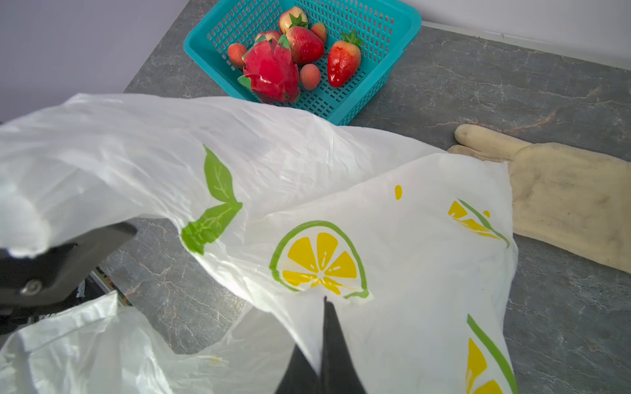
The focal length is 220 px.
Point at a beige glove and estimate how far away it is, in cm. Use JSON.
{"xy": [570, 185], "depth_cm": 29.6}
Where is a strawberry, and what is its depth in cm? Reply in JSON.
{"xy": [345, 54], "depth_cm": 38.9}
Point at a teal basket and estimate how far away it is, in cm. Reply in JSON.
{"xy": [384, 22], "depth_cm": 34.7}
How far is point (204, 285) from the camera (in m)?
0.39
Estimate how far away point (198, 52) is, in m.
0.41
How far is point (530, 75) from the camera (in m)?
0.35
